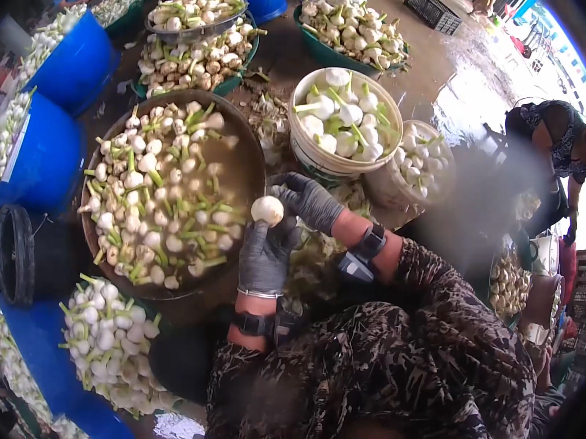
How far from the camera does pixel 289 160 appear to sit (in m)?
0.731

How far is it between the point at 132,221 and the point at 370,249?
588 mm

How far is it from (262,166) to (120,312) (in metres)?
0.567

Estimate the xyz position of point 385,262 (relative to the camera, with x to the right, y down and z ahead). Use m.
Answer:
(0.143, 0.065, 0.324)

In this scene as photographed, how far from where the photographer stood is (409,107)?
0.839 meters

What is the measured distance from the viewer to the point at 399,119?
0.498 metres

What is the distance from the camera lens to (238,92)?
0.781 metres

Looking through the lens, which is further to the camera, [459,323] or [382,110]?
[382,110]

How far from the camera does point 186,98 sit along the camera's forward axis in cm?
57.1

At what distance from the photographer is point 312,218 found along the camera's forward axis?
349mm

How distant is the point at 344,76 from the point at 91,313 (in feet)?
3.118

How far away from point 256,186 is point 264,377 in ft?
1.424

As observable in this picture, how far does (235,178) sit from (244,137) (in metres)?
0.117

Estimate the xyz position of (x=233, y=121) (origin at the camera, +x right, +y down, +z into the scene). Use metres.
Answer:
(-0.164, -0.279, 0.580)

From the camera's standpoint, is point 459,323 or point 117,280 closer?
point 459,323

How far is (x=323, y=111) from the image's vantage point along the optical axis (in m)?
0.462

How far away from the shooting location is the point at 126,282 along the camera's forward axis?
52.8 centimetres

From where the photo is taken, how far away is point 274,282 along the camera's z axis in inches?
13.73

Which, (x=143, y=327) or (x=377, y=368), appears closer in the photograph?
(x=377, y=368)

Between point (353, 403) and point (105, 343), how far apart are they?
624mm

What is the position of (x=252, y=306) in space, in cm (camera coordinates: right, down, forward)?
(-6.1, 13.5, 32.8)
